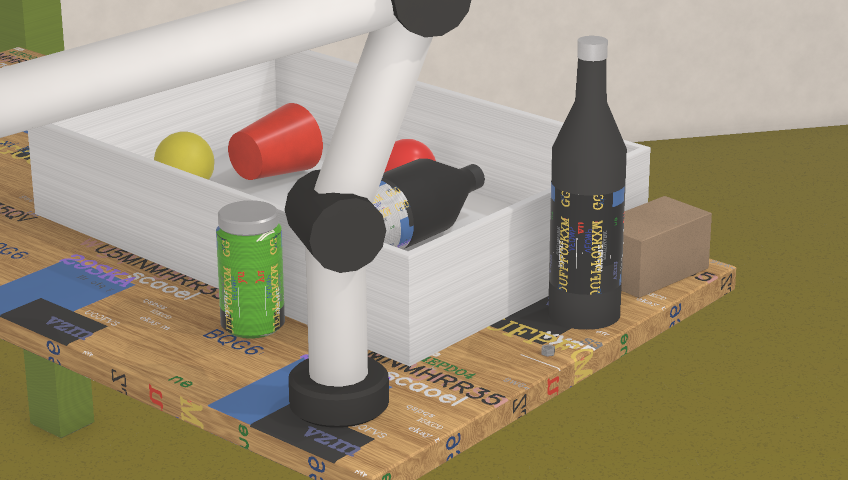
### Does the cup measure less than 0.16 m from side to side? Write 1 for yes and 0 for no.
1

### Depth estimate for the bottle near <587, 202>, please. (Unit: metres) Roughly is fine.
2.0

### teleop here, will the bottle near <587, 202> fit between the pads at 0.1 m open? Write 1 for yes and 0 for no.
1

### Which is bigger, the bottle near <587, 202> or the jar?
bottle

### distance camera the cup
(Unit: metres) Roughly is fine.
2.4

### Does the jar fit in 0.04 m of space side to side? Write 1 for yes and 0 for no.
0

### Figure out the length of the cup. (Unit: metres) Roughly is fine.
0.1

